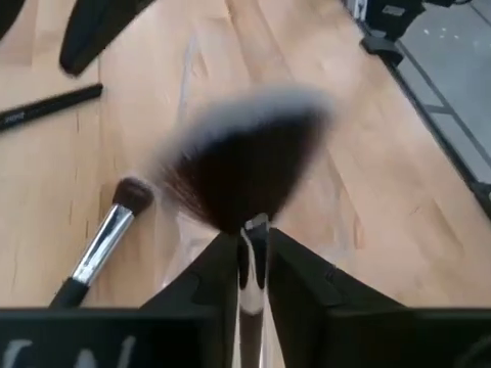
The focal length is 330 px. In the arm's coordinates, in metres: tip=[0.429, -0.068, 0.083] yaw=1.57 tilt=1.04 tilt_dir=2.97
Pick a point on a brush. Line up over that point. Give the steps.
Brush: pixel (134, 195)
Going straight down, the gripper lands at: (196, 322)
Gap right in the picture ≈ -0.044 m
Gap up in the picture ≈ 0.064 m
Picture right, in the arm's axes = (cos(yaw), sin(yaw)) = (cos(1.57), sin(1.57)) = (0.001, 1.000)
Picture up, in the arm's axes = (-sin(yaw), cos(yaw)) = (-1.000, 0.001)
Move = gap right * picture right + gap up * picture up = -0.044 * (0.001, 1.000) + 0.064 * (-1.000, 0.001) = (-0.064, -0.044) m
New position = tip + move = (0.429, -0.068) + (-0.064, -0.044) = (0.365, -0.112) m
Distance to move = sqrt((-0.064)^2 + (-0.044)^2) = 0.078 m
Lined up to begin with (within 0.02 m)? 0.078 >= 0.02, so no
